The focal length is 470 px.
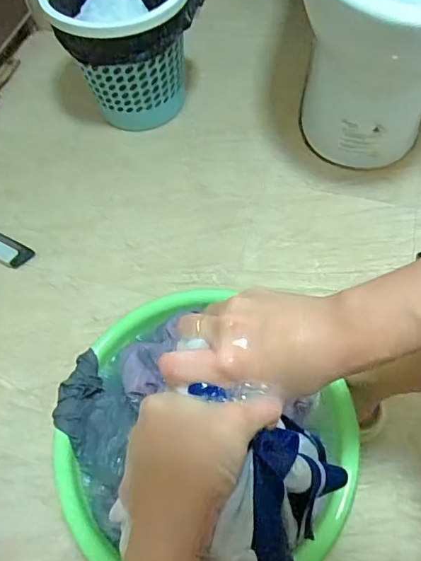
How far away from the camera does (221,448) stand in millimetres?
276

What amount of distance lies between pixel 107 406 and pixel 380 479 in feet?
1.270

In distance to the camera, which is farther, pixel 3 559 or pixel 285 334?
pixel 3 559

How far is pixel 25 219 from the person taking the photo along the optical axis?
2.935ft

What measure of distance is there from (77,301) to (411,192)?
649mm

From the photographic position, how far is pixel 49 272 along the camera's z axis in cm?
84.2

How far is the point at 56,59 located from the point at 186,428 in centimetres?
105.2

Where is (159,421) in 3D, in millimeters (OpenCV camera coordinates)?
(-31, 86, 296)

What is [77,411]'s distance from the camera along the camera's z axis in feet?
2.012

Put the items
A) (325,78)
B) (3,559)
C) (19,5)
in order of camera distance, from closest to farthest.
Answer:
(3,559), (325,78), (19,5)

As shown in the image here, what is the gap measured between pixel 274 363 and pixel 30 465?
0.554m

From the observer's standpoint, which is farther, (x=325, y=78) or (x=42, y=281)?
(x=42, y=281)

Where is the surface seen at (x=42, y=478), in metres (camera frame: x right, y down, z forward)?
(-0.241, 0.282, 0.702)

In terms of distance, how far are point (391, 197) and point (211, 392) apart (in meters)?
0.711

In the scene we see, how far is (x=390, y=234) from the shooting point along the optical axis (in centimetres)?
82.5

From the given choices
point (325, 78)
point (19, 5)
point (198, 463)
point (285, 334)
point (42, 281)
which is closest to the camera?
point (198, 463)

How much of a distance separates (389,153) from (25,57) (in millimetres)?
880

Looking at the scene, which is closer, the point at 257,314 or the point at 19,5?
the point at 257,314

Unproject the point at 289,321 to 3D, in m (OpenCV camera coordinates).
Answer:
(0.051, 0.026, 0.308)

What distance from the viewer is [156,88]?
0.893 meters

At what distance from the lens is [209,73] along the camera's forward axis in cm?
103.4

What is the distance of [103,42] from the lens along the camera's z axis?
76.8 cm

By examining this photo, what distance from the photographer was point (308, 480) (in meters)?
0.298
